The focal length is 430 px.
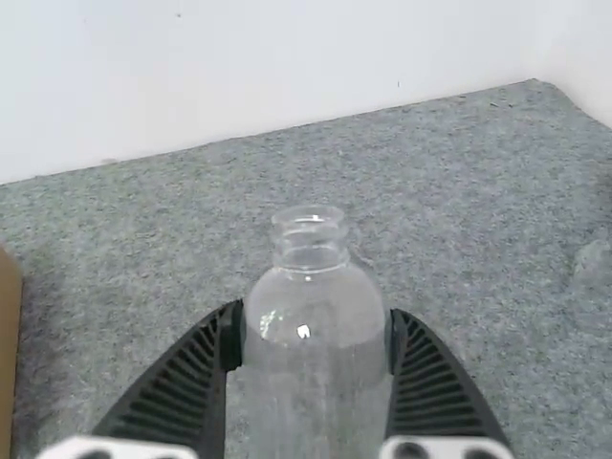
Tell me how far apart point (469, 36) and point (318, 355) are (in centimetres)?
46.4

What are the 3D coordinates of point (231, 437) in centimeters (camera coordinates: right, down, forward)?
(-4.2, 10.4, 21.8)

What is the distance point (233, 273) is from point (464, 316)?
6.76 inches

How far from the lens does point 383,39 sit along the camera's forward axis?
0.449 metres

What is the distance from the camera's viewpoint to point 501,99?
502 mm

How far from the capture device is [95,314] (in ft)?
1.028

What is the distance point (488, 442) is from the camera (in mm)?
74

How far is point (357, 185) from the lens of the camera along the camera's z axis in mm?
403

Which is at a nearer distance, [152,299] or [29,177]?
[152,299]

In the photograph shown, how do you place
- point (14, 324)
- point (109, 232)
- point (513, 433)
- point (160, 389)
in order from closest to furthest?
point (160, 389)
point (513, 433)
point (14, 324)
point (109, 232)

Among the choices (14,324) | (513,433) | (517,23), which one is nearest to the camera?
(513,433)

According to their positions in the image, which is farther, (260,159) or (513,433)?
(260,159)

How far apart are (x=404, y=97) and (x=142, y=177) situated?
0.990 ft

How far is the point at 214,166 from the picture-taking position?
1.424ft

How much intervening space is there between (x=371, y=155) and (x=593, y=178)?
20.3 cm

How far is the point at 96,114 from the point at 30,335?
0.216 meters

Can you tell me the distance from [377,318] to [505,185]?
1.051 ft

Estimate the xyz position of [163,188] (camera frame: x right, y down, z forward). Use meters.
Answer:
(-0.145, -0.040, 0.412)

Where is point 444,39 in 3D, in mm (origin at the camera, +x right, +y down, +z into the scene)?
(140, -206, 468)

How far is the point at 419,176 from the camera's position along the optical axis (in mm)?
407

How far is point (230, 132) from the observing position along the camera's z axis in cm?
46.7

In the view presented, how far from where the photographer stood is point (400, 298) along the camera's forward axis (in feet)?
1.015

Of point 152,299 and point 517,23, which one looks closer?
point 152,299
